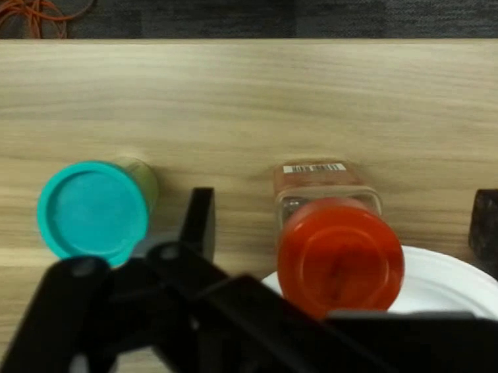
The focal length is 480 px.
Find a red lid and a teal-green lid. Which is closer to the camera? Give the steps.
Red lid: pixel (340, 255), depth ≈ 16.3 cm
Teal-green lid: pixel (91, 206), depth ≈ 22.6 cm
Depths: 16.3 < 22.6
Closer to the camera: red lid
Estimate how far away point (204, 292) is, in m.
0.094
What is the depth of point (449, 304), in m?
0.266
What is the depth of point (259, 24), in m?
1.319
